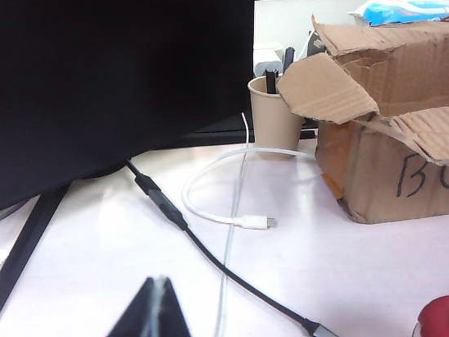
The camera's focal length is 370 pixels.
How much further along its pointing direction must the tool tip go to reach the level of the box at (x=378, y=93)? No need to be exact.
Around 30 centimeters

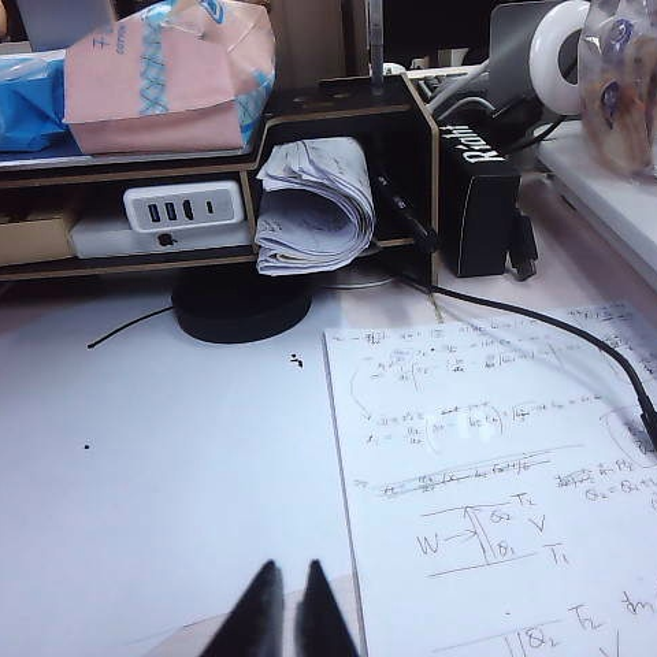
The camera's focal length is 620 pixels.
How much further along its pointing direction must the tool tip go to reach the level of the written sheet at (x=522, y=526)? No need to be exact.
Around 13 centimeters

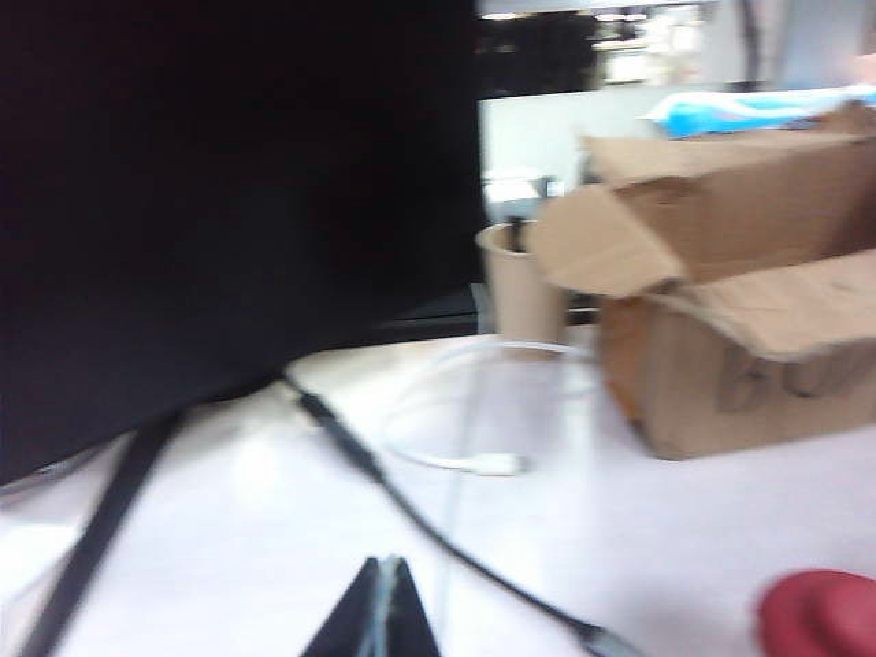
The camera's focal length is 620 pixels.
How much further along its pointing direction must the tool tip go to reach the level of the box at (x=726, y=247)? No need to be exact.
Around 32 centimeters

